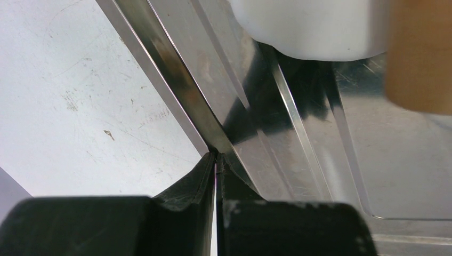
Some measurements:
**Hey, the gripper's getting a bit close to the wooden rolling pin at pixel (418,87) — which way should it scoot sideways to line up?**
right

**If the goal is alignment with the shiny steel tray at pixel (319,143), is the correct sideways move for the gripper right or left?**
right

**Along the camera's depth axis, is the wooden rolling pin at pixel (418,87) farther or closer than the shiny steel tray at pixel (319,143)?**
closer

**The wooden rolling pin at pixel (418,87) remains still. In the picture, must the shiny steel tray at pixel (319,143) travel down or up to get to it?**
up

